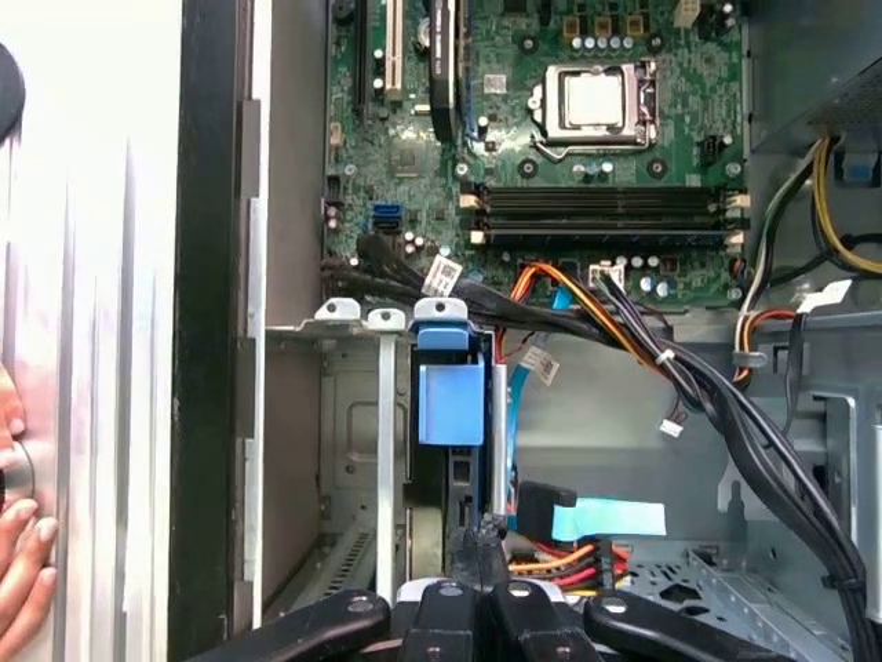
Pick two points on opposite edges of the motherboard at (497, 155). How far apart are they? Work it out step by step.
Actual size: about 24.3 cm
Opposite edges: (327, 155), (743, 155)
Size in pixels = 743 - 327 = 416 px
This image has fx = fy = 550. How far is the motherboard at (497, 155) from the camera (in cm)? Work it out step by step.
Distance = focal length * actual size / size in pixels = 550 * 24.3 / 416 = 32.1 cm
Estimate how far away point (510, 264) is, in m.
0.316
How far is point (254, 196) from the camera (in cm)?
17.2
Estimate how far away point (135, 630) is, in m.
0.343
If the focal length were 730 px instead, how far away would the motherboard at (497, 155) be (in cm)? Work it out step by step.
Distance = focal length * actual size / size in pixels = 730 * 24.3 / 416 = 42.6 cm
